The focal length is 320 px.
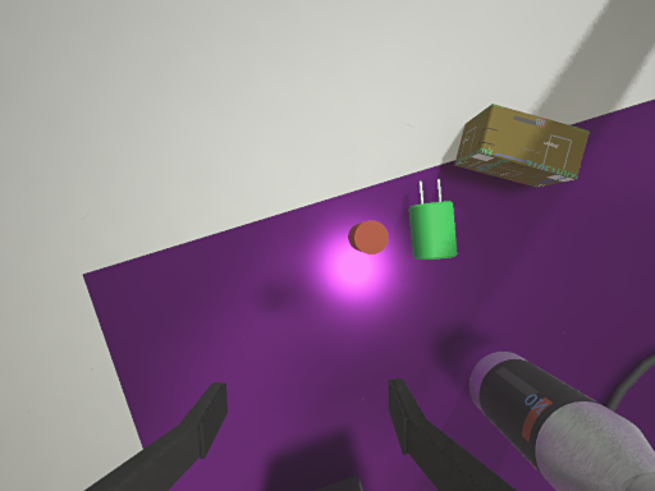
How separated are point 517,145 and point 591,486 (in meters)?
0.181

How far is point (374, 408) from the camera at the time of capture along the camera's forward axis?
24.2 centimetres

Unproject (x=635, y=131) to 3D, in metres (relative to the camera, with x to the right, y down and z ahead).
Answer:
(0.233, -0.087, 0.243)

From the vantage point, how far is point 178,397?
236 mm

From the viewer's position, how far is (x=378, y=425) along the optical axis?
0.243 m

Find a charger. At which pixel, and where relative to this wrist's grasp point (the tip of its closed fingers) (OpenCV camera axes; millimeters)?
(433, 226), offset (79, -80, 67)

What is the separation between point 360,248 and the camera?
0.199 m

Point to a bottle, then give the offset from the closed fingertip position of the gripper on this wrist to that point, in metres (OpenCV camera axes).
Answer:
(562, 427), offset (0.127, 0.024, 0.017)

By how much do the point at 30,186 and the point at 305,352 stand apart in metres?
0.229

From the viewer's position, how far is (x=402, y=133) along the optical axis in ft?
0.775

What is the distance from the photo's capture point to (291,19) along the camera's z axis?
0.755 ft

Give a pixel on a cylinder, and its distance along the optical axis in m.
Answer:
[369,237], 0.199 m

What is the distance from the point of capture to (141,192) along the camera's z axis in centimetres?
23.0

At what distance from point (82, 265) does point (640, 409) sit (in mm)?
436

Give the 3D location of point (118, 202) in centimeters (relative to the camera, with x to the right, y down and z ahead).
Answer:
(-15.0, -3.1, 22.9)

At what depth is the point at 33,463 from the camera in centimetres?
23.3

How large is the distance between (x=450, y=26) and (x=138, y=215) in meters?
0.265

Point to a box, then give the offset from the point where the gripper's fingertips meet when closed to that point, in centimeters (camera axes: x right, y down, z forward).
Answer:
(521, 147), offset (13.1, -12.9, 5.6)
